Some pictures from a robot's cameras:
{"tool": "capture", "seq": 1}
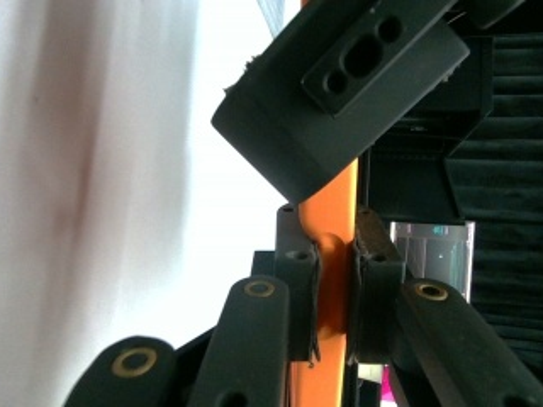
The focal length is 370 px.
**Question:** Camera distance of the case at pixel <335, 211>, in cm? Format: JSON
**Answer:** {"result_cm": 7.7}

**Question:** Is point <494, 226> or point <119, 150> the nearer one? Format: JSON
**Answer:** {"result": "point <119, 150>"}

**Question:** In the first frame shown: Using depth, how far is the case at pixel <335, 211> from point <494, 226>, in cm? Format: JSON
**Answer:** {"result_cm": 166.8}

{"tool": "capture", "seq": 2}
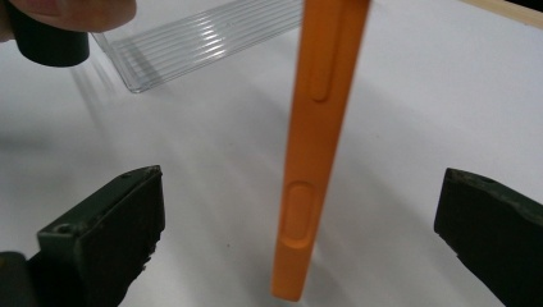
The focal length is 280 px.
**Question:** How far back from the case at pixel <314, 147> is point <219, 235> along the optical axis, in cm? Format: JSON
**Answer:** {"result_cm": 9.8}

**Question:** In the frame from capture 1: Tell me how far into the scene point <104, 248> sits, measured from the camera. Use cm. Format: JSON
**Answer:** {"result_cm": 14.6}

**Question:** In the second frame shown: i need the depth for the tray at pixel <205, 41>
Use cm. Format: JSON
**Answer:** {"result_cm": 28.9}

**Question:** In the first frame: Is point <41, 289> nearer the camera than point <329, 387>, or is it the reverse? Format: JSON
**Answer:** {"result": "point <329, 387>"}

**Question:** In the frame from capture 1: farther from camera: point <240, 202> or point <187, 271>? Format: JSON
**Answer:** {"result": "point <240, 202>"}

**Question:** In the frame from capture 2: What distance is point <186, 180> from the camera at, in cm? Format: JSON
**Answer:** {"result_cm": 18.4}

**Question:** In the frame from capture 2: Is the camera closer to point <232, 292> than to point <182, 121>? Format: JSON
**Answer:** {"result": true}

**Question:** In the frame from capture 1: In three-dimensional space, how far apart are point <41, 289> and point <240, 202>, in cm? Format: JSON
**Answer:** {"result_cm": 17.7}

